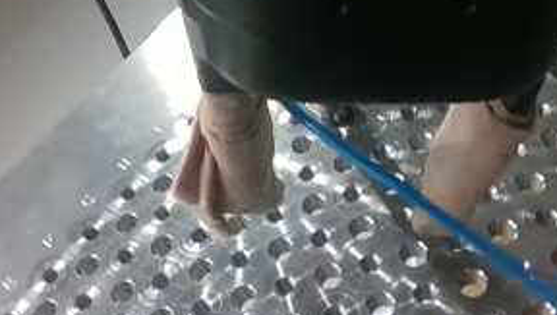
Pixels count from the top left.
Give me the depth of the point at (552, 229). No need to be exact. About 0.17 metres from the camera.
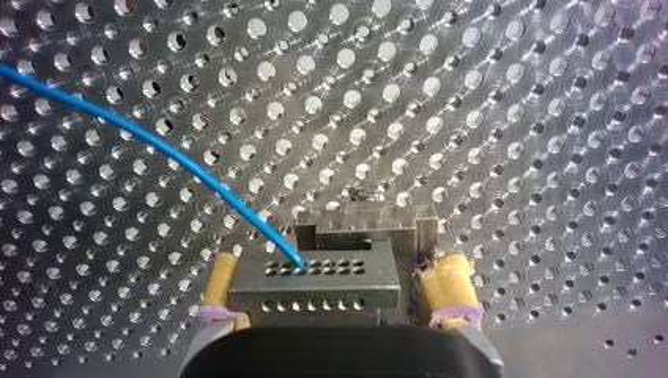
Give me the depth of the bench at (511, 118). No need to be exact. About 0.26 metres from the camera.
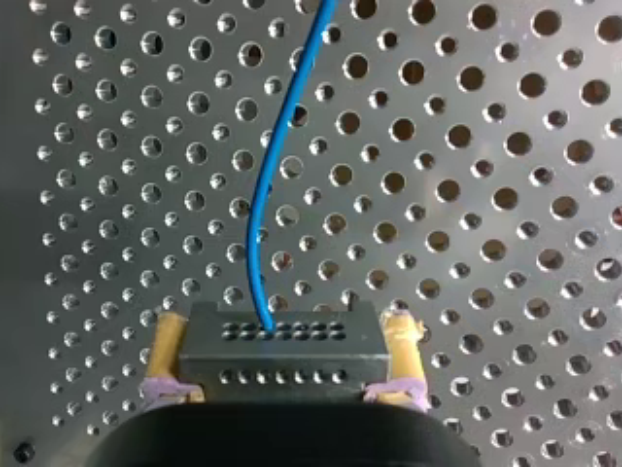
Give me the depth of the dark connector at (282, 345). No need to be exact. About 0.10 metres from the camera.
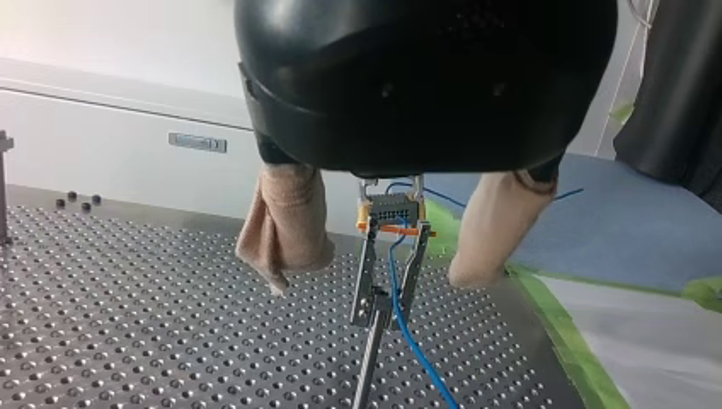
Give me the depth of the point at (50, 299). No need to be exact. About 0.45 metres from the camera.
